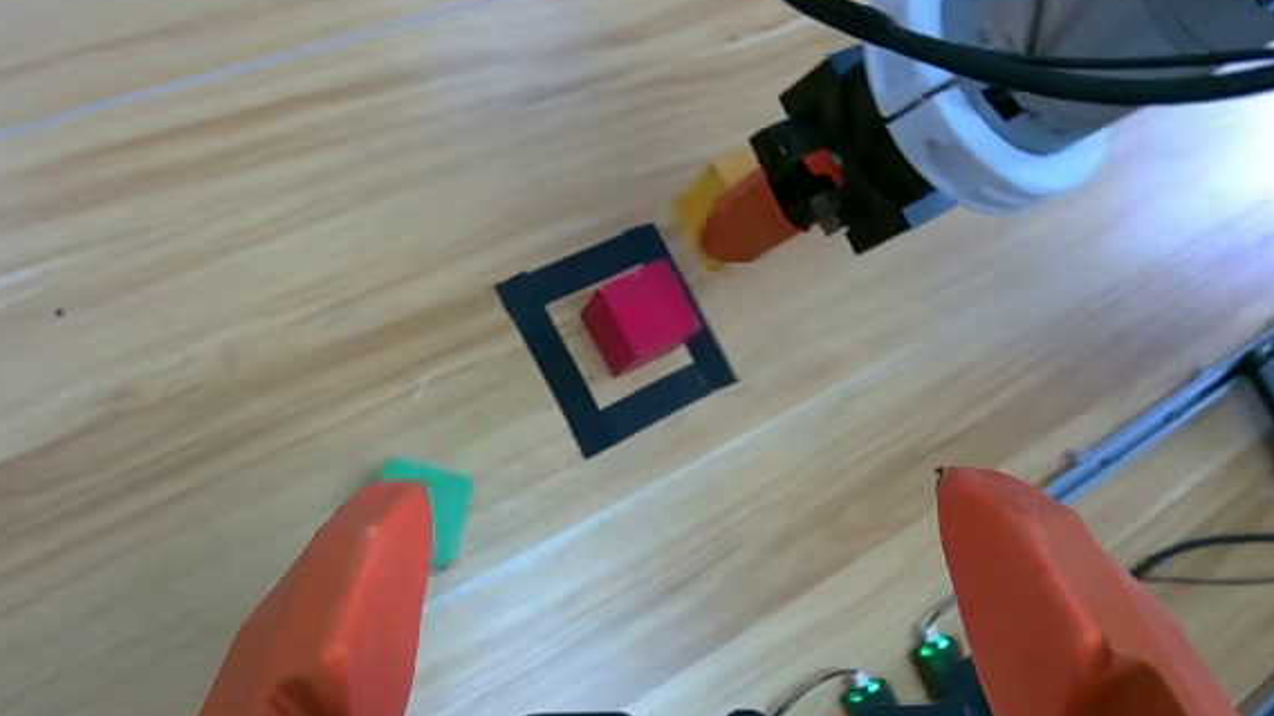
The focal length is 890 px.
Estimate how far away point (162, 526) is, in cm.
39.0
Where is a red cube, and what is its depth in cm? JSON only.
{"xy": [642, 317], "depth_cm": 44.2}
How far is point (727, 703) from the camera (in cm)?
45.3
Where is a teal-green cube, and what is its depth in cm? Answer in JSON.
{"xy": [451, 490], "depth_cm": 39.5}
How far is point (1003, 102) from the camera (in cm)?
26.0
